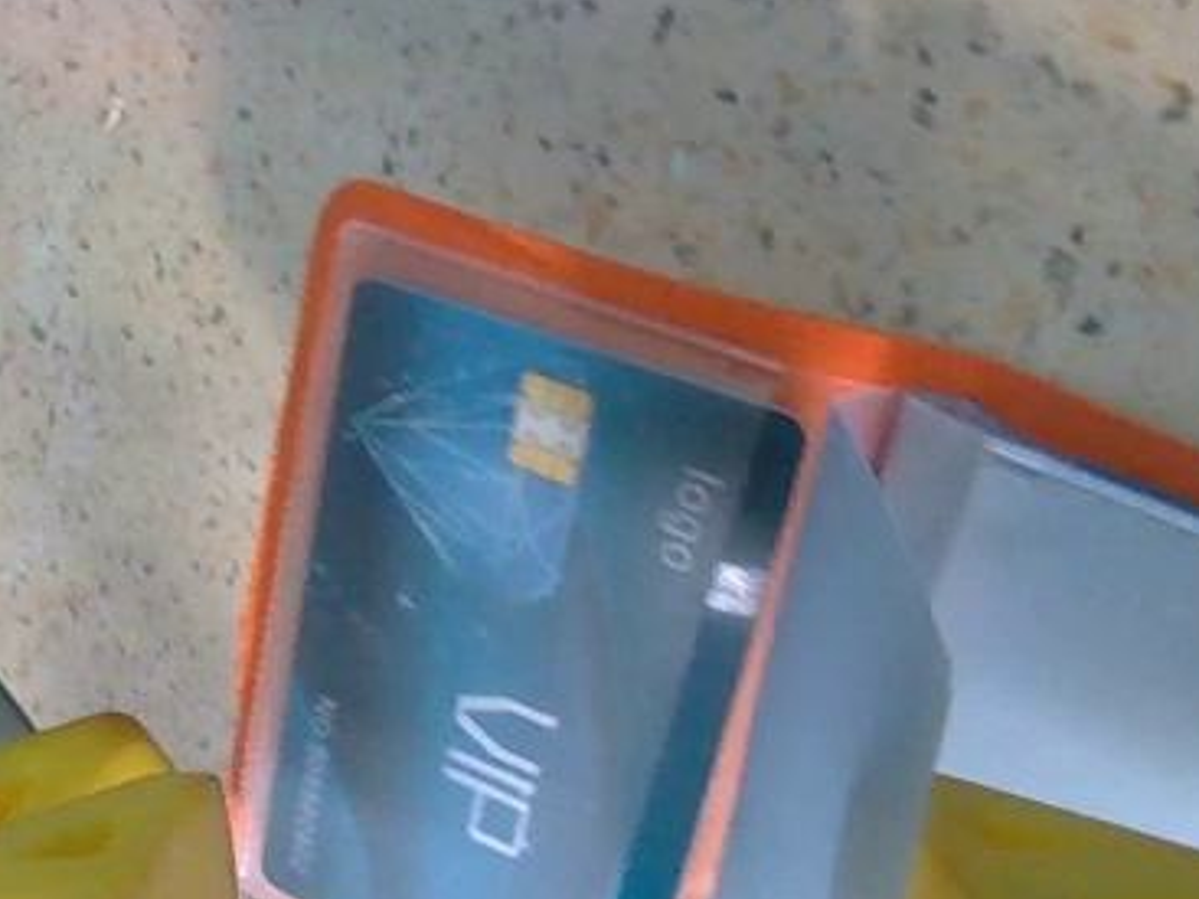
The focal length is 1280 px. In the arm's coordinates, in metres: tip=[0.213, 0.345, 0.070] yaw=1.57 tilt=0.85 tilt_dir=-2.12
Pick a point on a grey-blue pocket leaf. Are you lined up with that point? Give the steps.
Grey-blue pocket leaf: pixel (824, 711)
Spot straight below the gripper: (768, 733)
Offset right in the image: about 0.009 m
Offset up in the image: about 0.005 m
Image right, in the arm's axes = (cos(yaw), sin(yaw)) = (cos(1.57), sin(1.57)) = (0.001, 1.000)
Image up, in the arm's axes = (-sin(yaw), cos(yaw)) = (-1.000, 0.001)
Move = offset right * image right + offset up * image up = 0.009 * (0.001, 1.000) + 0.005 * (-1.000, 0.001) = (-0.005, 0.009) m
Goal = tip + move = (0.213, 0.345) + (-0.005, 0.009) = (0.208, 0.354) m
Distance to move = sqrt((-0.005)^2 + 0.009^2) = 0.010 m
Lined up (within 0.02 m)? 0.010 < 0.02, so yes
